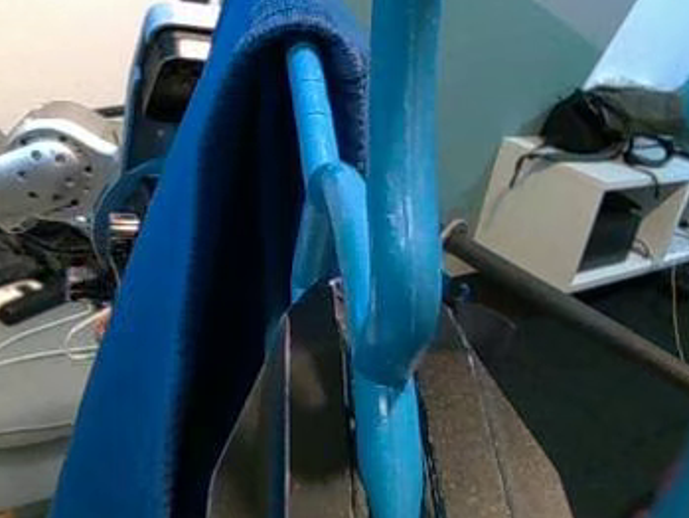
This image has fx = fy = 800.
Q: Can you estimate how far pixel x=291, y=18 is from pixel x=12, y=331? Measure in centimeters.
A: ~106.6cm
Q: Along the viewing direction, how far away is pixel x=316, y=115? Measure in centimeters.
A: ~10.8cm
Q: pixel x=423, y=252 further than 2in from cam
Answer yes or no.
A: Yes
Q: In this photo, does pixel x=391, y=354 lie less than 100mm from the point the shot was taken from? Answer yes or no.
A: Yes
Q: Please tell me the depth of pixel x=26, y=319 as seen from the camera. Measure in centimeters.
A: ~109.5cm
